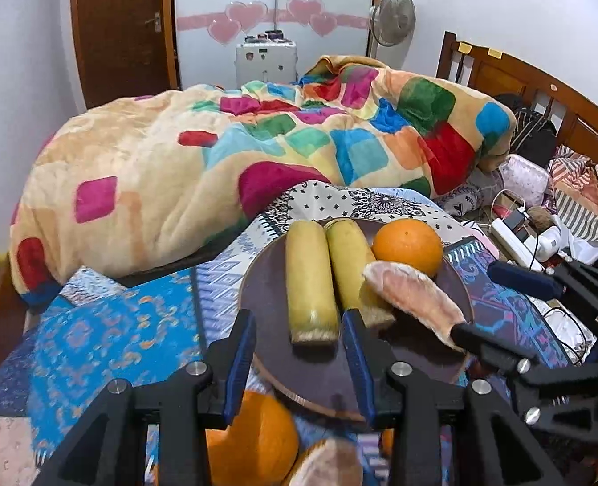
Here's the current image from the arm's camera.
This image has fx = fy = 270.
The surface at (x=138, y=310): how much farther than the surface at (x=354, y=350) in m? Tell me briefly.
0.125 m.
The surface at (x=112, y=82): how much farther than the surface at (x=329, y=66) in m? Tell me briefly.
0.769 m.
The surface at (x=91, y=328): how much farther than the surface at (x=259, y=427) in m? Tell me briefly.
0.078 m.
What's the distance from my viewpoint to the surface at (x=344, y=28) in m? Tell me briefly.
1.576 m or so.
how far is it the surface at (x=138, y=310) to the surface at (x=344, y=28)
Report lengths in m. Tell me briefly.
About 2.213 m apart.
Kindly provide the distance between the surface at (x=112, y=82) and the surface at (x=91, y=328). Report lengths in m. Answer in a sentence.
They're about 2.531 m apart.
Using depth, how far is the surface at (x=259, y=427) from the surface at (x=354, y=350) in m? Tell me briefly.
Close to 0.074 m.
